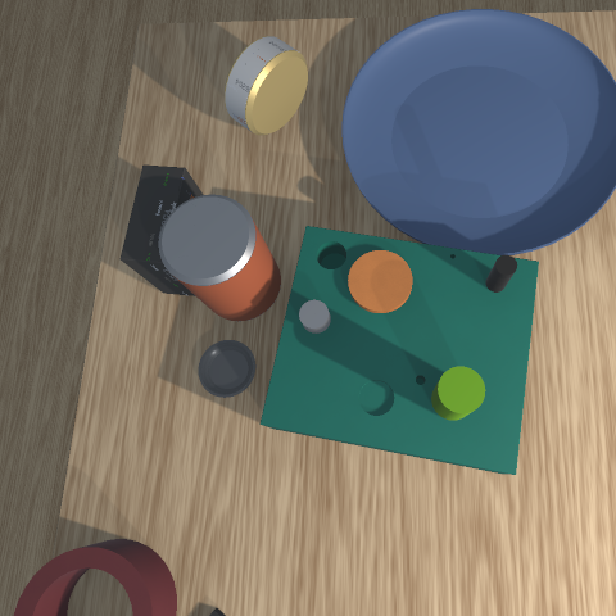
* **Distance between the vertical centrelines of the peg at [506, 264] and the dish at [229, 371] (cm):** 24
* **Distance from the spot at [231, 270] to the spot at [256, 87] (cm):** 19
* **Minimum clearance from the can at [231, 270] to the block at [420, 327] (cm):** 2
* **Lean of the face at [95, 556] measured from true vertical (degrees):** 90
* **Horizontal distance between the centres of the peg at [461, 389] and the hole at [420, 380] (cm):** 3
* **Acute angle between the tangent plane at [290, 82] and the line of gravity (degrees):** 0
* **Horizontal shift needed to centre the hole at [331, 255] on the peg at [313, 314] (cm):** 6
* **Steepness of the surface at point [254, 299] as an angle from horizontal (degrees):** 90
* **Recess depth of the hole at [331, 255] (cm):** 3
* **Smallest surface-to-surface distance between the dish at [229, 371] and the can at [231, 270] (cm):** 2
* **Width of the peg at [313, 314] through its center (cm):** 2
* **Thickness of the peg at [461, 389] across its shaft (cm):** 3
